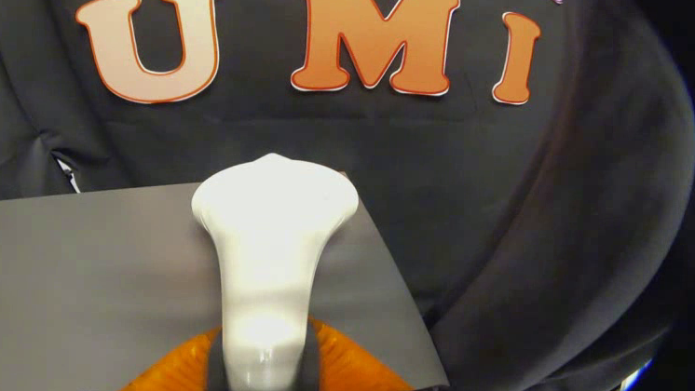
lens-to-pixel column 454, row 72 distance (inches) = 24
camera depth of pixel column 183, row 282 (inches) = 8
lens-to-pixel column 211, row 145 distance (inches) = 26
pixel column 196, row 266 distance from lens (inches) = 8
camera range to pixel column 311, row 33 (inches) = 20
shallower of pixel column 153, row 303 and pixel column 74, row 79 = pixel column 153, row 303
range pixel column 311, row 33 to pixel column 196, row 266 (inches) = 21
